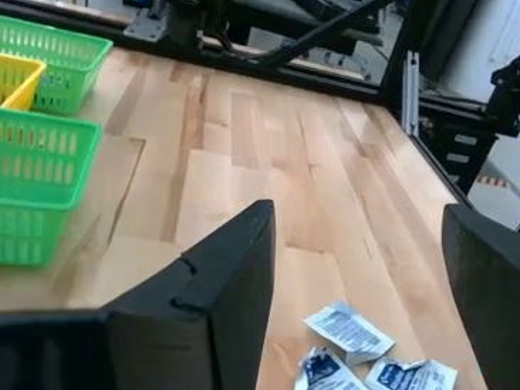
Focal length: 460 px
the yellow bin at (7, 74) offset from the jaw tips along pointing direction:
12.6 inches
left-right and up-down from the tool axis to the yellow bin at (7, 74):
11.9 inches left and 1.2 inches down
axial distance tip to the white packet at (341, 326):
6.2 inches
